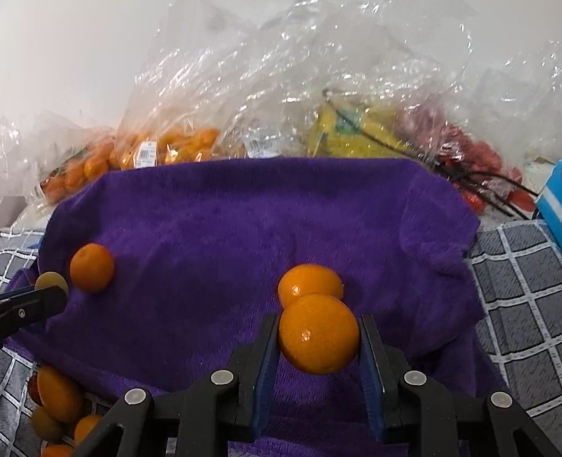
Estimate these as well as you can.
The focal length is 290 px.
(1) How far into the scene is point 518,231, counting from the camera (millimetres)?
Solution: 178 millimetres.
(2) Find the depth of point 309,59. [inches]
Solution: 10.2 inches.
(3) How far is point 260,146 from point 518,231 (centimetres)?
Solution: 24.7 centimetres.
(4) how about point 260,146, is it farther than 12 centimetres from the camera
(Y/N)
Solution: Y.
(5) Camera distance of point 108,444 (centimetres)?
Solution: 4.7 centimetres.
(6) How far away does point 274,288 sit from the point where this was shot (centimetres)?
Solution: 18.4 centimetres.
